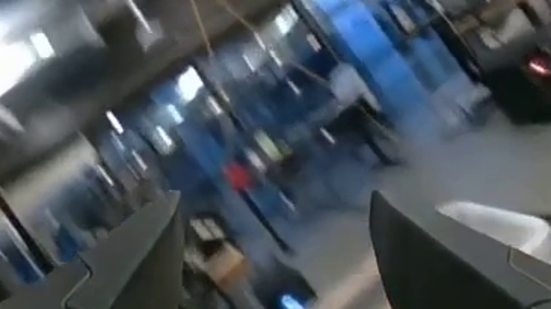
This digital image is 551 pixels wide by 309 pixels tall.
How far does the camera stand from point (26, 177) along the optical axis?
13.630 ft

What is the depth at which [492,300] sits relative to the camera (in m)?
0.07

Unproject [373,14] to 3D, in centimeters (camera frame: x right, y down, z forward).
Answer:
(89.2, -129.4, 454.4)

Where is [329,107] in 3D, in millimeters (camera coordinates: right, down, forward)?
(492, -438, 4601)

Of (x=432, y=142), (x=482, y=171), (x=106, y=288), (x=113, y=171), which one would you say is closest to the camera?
(x=106, y=288)

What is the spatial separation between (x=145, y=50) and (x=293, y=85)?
4.513 ft

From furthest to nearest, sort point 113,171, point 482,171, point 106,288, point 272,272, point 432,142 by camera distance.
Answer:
1. point 432,142
2. point 113,171
3. point 482,171
4. point 272,272
5. point 106,288

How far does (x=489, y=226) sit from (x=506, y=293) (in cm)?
49.1

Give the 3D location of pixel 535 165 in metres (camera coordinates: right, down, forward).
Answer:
(1.548, 0.059, 3.061)

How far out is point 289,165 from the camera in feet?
14.95

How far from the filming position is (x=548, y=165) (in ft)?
9.67

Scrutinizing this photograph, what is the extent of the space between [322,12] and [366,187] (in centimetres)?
167.1

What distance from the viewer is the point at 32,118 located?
162.87 inches

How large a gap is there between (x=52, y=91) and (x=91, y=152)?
641 millimetres

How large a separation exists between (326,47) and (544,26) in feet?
5.83

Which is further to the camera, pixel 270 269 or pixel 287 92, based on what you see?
pixel 287 92

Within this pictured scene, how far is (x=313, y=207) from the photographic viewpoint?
4.61m

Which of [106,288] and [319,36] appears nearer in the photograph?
[106,288]

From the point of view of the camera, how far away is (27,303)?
5.9 cm

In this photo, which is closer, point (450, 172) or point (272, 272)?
point (272, 272)

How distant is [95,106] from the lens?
4.24 m

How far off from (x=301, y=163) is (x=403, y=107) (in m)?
1.09

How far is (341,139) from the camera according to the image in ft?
15.14
